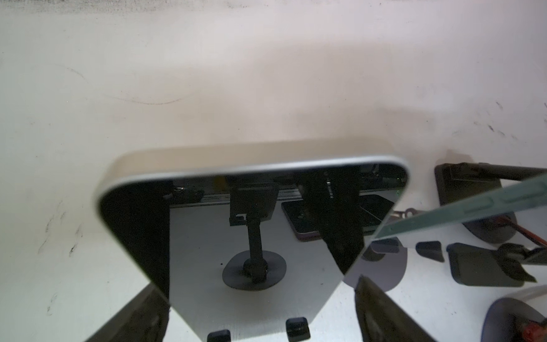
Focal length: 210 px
From this vantage point, how far off is the spot at (468,132)? A rough figure will do. Approximately 10 inches
What's the length of the vector from the spot at (377,113) to the spot at (468,132)? A rough figure will do. Approximately 5 inches
In this photo, does the spot at (377,113) lie less than 20 inches from the point the shot was taken from? Return a boolean. True
Checking: how far is the spot at (381,58) from my camera right now? A rough figure will do. Approximately 11 inches
